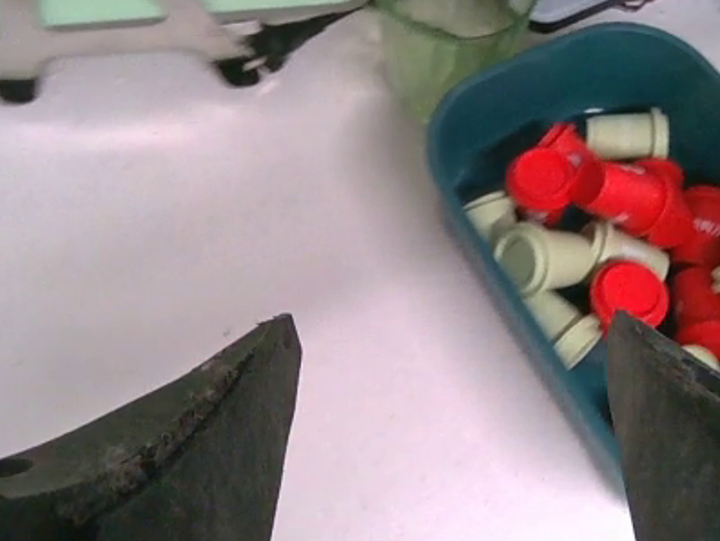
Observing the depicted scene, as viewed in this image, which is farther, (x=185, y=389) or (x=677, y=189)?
(x=677, y=189)

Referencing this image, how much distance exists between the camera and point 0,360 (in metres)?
0.37

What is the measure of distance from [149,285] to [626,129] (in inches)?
10.70

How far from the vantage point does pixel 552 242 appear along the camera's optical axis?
329 mm

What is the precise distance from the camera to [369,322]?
371 mm

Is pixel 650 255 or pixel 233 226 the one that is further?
pixel 233 226

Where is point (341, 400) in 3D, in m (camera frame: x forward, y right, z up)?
(0.356, -0.008, -0.064)

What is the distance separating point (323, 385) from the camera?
14.15 inches

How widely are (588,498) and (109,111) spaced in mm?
340

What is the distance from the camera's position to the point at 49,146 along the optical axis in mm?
419

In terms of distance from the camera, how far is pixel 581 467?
13.25 inches

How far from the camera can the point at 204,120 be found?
0.42 metres

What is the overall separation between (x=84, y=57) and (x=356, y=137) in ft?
0.59

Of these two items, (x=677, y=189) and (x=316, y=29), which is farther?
(x=316, y=29)

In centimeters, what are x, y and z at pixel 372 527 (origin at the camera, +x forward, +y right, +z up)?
(33.2, 0.6, -11.8)

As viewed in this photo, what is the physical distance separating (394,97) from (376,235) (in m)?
0.09

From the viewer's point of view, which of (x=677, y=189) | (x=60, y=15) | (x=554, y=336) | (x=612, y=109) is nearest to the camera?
(x=554, y=336)

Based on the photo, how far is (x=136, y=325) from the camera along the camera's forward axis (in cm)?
37.5

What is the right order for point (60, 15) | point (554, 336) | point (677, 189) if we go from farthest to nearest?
1. point (60, 15)
2. point (677, 189)
3. point (554, 336)

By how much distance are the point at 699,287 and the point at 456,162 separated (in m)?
0.14

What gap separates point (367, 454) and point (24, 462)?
0.899ft

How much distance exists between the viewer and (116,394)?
362 millimetres

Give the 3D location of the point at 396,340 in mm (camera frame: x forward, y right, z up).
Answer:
(366, 19, -35)
